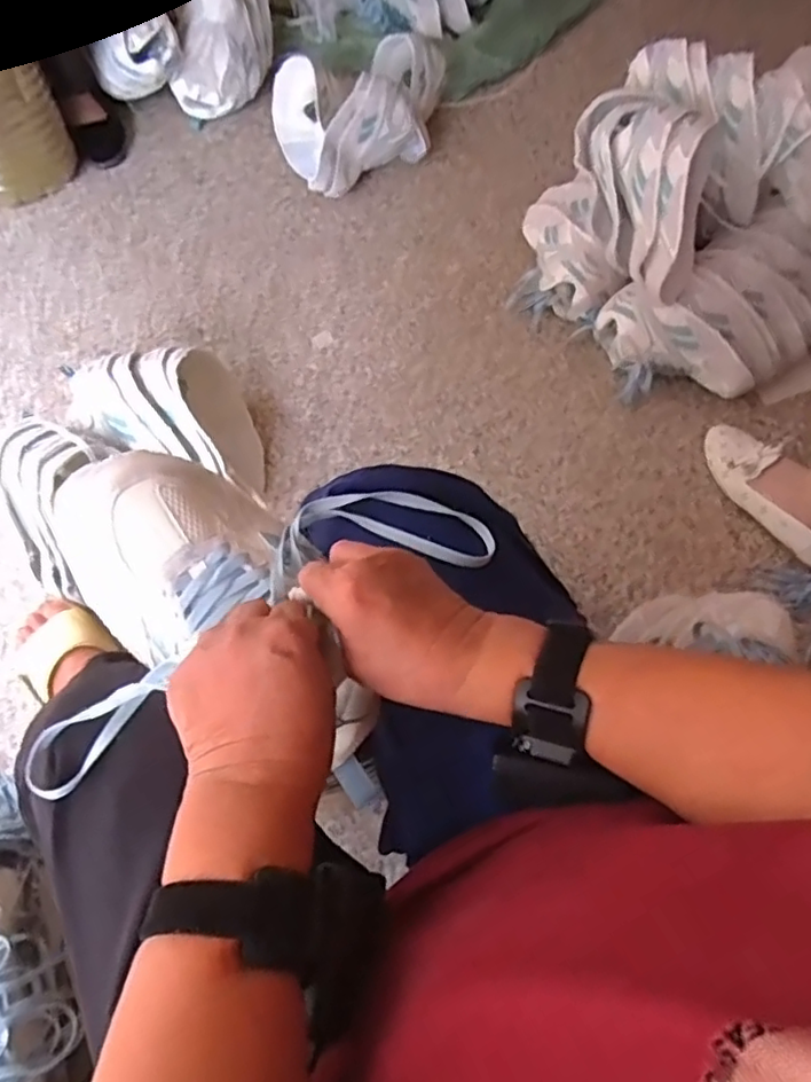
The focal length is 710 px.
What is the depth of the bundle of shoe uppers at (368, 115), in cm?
122.7
